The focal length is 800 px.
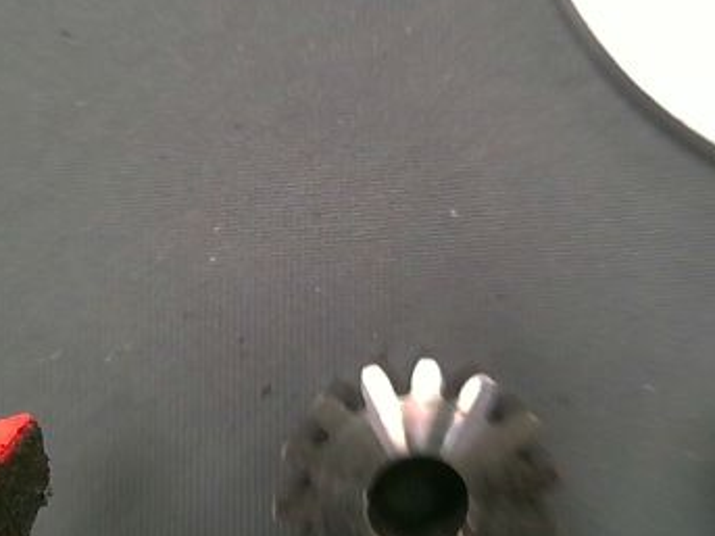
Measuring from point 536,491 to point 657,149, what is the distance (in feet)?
0.21

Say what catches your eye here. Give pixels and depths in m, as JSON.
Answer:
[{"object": "disc", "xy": [691, 17], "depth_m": 0.133}, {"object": "gear", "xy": [420, 505], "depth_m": 0.131}]

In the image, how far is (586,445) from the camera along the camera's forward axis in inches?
5.40

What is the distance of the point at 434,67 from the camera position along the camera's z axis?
0.472 ft

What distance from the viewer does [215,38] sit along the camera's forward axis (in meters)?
0.14

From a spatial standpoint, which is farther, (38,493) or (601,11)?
(601,11)

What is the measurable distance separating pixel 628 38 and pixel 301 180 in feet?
0.20

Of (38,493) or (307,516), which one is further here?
(307,516)

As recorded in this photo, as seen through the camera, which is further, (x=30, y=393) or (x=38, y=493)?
(x=30, y=393)

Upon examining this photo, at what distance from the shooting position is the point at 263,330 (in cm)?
14.1

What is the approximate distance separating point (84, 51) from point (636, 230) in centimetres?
10.4

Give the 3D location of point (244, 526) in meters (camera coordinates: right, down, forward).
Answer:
(-0.019, 0.044, 0.140)

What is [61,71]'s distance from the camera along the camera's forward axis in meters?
0.14

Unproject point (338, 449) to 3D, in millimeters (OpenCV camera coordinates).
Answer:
(-3, 30, 132)

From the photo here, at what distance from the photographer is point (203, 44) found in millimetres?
145

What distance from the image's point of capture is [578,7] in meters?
0.13

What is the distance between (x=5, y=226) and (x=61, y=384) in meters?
0.03

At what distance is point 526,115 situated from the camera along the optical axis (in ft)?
0.47
